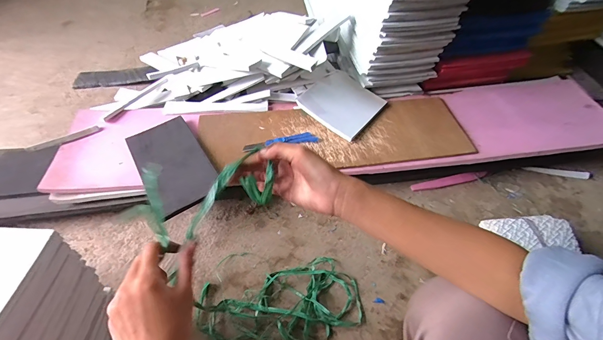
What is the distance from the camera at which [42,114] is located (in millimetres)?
970

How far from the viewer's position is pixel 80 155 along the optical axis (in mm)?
762

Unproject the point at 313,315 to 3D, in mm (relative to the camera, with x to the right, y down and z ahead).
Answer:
(25, 296, 626)

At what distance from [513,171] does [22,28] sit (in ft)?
6.128

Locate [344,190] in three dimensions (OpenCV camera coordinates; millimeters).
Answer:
(46, 21, 328)

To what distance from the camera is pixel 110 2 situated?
1.404 meters

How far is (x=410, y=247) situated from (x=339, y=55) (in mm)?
860

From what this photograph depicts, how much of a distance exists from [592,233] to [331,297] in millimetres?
674

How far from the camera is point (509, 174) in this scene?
2.823 ft

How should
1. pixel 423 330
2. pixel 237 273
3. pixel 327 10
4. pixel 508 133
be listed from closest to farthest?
1. pixel 423 330
2. pixel 237 273
3. pixel 508 133
4. pixel 327 10

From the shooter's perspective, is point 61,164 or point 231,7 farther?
point 231,7

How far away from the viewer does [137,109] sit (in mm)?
861

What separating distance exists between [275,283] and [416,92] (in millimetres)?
696

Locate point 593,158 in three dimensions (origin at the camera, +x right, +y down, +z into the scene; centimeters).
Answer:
(82.3, -3.3, 86.7)

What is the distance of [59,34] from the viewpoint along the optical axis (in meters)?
1.223

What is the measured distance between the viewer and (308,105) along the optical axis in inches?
32.31

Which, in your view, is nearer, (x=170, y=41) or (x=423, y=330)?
(x=423, y=330)

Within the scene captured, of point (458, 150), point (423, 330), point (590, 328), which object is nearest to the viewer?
point (590, 328)

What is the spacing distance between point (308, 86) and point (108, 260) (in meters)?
0.669

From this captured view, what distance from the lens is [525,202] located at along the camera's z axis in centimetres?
81.3

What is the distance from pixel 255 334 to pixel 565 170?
3.075 feet

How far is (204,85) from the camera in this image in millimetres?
878

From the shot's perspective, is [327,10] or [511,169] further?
[327,10]
